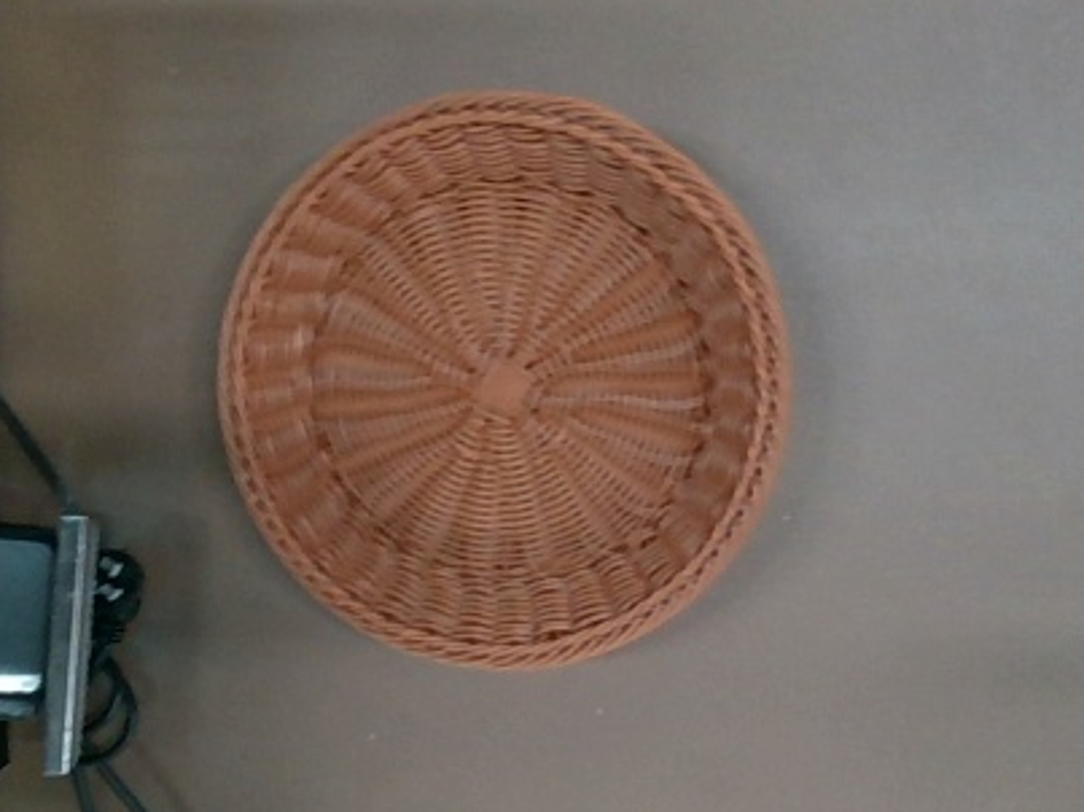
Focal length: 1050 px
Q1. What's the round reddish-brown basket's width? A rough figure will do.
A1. Close to 290 mm.

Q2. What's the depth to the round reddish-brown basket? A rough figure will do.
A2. 568 mm or so.

